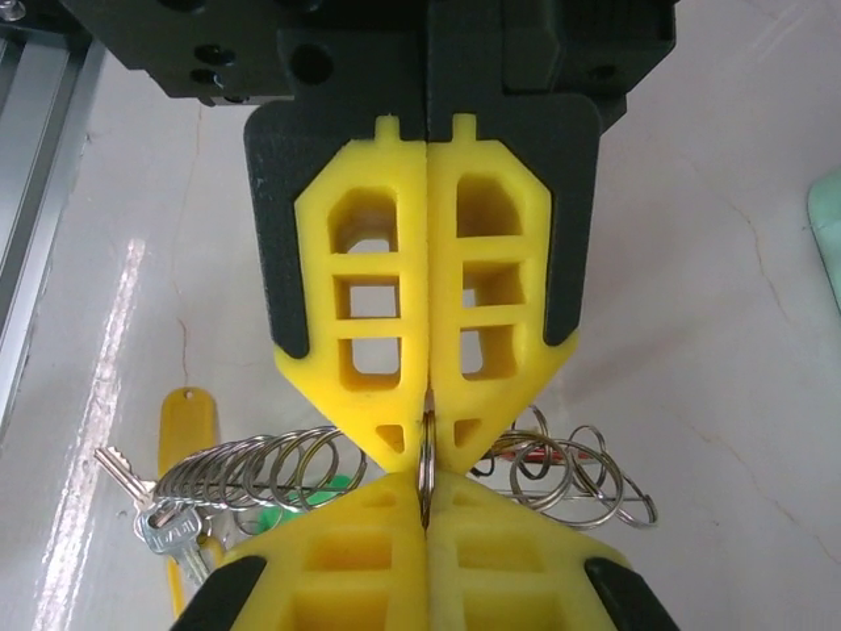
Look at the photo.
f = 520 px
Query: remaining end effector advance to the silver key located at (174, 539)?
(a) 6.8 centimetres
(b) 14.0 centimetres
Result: (a) 6.8 centimetres
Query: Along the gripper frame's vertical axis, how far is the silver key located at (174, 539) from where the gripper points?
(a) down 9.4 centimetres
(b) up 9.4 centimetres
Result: (a) down 9.4 centimetres
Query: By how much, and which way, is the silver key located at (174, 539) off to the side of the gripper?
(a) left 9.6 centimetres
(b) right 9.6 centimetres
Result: (a) left 9.6 centimetres
